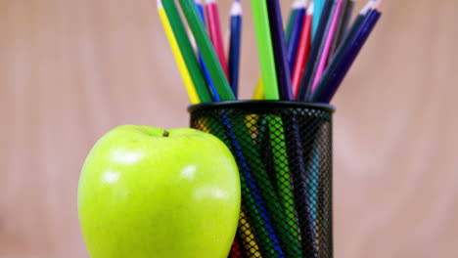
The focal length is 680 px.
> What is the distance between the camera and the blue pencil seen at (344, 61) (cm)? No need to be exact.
About 41 cm from the camera.
